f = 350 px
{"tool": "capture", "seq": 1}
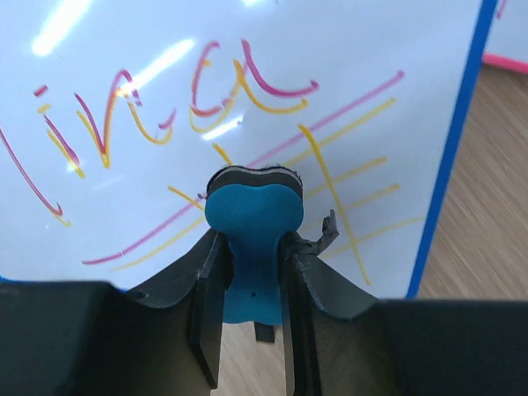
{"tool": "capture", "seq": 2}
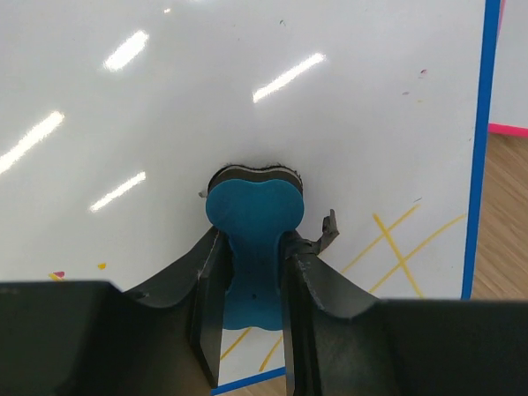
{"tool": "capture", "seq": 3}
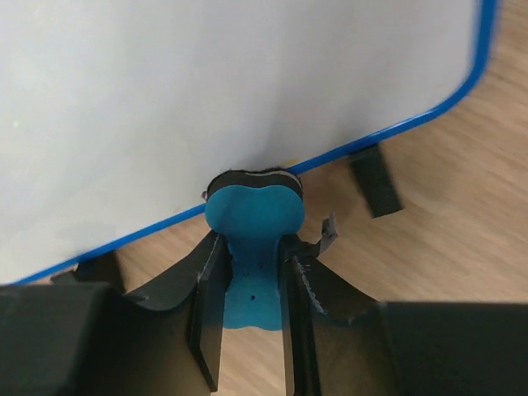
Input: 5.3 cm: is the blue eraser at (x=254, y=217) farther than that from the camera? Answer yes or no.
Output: yes
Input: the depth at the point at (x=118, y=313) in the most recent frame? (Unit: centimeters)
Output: 4
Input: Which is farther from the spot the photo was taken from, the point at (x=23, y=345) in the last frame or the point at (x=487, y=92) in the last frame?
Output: point at (x=487, y=92) in the last frame
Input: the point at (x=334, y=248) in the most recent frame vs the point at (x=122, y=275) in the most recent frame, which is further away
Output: point at (x=122, y=275) in the most recent frame
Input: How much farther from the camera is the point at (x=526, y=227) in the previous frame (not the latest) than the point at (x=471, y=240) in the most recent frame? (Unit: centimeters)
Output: 10
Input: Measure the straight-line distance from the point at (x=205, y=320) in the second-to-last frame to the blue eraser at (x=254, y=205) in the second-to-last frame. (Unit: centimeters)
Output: 5
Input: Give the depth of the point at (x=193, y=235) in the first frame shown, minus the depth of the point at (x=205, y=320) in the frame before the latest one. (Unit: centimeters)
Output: 12
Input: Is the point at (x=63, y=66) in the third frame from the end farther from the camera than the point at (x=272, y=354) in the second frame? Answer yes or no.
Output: no
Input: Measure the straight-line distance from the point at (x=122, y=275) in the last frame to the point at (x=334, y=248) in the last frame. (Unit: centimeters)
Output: 12
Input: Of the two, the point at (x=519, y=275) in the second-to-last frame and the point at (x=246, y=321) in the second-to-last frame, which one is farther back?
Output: point at (x=519, y=275) in the second-to-last frame
